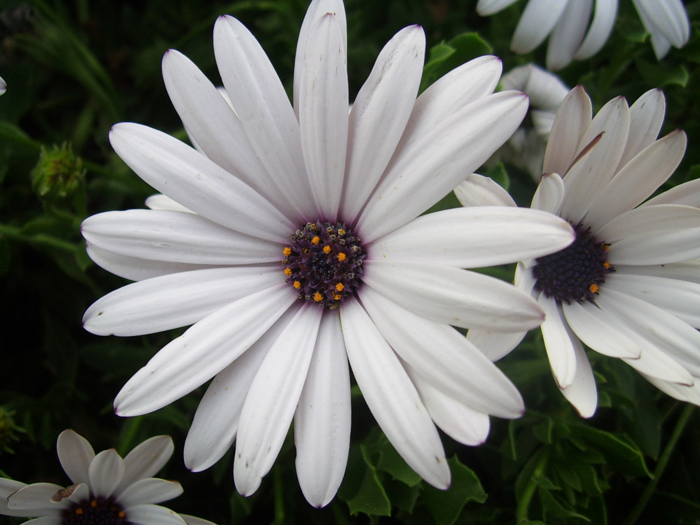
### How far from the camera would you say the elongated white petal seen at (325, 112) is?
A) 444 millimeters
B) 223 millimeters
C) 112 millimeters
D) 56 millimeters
C

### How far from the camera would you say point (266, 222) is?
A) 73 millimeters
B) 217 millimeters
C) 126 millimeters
C

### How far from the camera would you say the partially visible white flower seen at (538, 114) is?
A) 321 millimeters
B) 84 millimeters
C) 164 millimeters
C

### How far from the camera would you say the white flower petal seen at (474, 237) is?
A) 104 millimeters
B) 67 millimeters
A

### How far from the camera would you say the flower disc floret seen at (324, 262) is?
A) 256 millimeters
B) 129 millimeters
B

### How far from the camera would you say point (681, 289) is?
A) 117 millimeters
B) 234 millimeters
A

